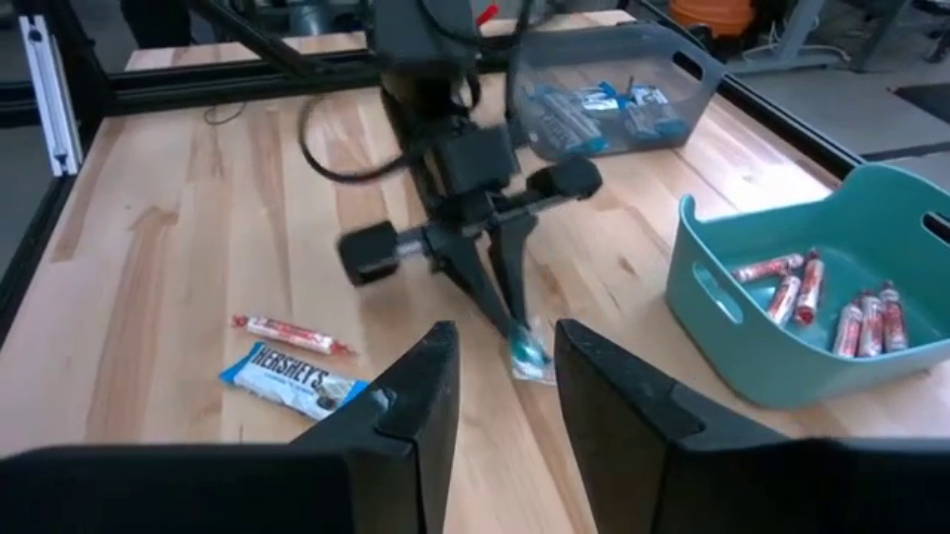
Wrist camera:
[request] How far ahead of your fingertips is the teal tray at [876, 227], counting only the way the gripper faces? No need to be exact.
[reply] The teal tray at [876, 227] is 26cm ahead.
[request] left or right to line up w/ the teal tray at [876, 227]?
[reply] I'm going with right.
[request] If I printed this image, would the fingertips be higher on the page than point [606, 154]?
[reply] No.
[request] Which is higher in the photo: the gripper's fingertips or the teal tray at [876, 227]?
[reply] In the photo, the teal tray at [876, 227] appears higher than the gripper's fingertips.
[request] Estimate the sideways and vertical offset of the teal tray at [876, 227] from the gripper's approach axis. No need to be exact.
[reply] It's 30cm to the right and 5cm down in the gripper's frame.
